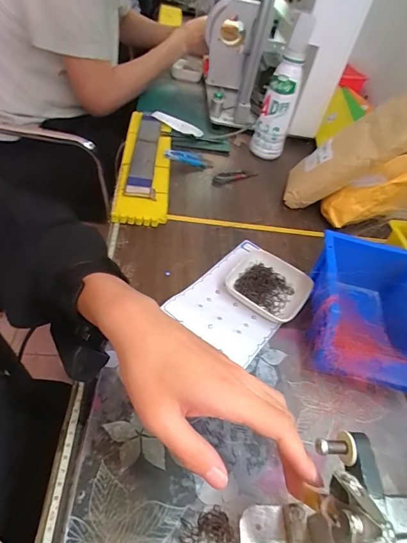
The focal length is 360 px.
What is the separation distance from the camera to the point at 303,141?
32.62 inches

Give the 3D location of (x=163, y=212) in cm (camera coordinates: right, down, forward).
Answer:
(-6.2, -9.0, 55.4)

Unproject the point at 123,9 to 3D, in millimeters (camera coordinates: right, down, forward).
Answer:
(-224, -728, 998)

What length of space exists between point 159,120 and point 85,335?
0.553 m

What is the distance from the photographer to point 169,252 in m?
0.510

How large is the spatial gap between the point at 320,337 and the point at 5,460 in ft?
1.226

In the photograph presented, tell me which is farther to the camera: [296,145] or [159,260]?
[296,145]

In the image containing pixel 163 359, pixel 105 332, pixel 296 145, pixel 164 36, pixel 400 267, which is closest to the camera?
pixel 163 359

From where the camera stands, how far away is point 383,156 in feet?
1.727

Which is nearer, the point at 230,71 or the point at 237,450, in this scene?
the point at 237,450

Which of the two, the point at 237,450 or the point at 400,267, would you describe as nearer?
the point at 237,450

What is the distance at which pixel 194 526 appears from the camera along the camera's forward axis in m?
0.287

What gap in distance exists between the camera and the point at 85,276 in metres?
0.291

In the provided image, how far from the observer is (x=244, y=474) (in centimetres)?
32.0

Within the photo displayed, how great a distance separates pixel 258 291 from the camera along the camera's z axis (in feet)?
1.541

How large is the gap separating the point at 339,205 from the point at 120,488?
0.510 metres

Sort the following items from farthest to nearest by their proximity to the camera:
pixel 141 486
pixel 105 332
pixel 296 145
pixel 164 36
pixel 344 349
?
pixel 164 36 → pixel 296 145 → pixel 344 349 → pixel 141 486 → pixel 105 332

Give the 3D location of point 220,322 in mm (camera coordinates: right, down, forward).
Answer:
(20, 61, 429)

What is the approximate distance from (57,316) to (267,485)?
23.7 centimetres

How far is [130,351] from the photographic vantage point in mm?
243

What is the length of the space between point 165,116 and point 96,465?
638 millimetres

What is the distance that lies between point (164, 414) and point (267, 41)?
903 millimetres

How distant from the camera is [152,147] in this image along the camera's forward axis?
64.9 cm
